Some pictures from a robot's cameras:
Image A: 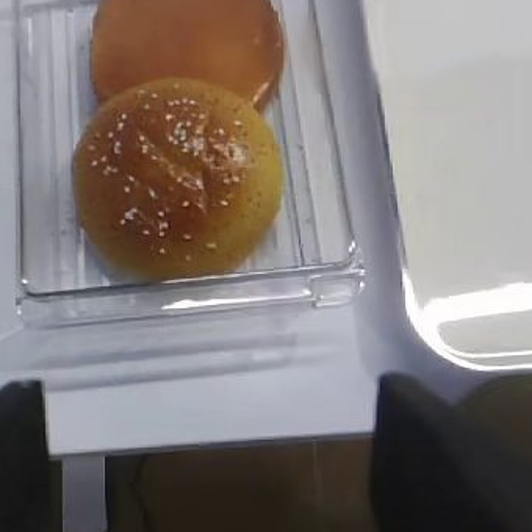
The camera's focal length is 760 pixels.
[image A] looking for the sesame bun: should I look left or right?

left

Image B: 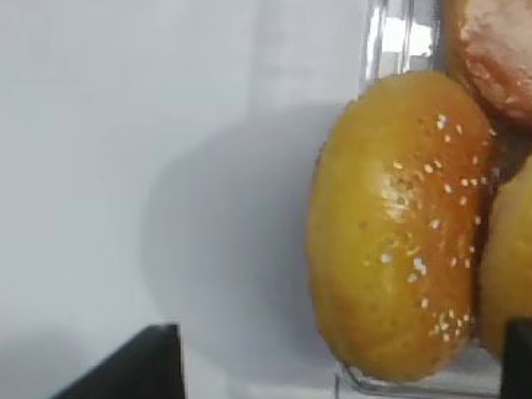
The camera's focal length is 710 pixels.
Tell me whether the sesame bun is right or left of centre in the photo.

right

